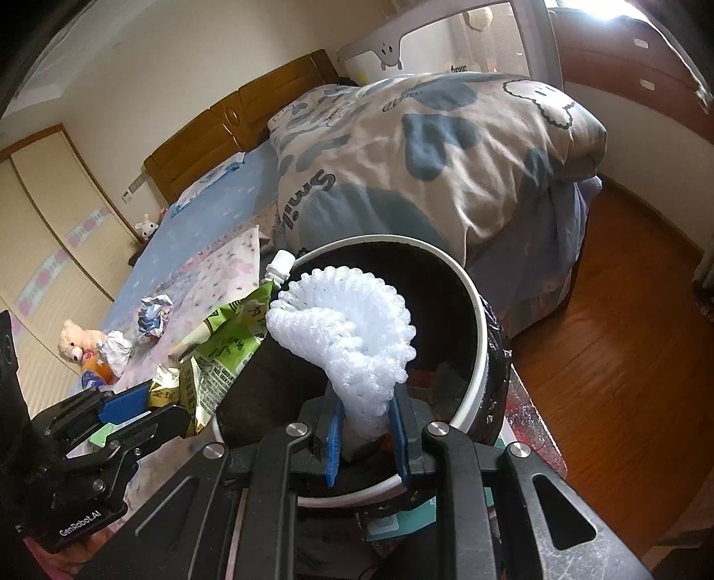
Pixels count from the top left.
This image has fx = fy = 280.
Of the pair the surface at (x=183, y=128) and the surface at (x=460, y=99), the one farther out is the surface at (x=183, y=128).
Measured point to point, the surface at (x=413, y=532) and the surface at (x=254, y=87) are 100.7 in apart.
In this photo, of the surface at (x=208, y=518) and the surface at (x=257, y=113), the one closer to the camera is the surface at (x=208, y=518).
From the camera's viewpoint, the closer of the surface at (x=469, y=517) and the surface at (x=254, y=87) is the surface at (x=469, y=517).
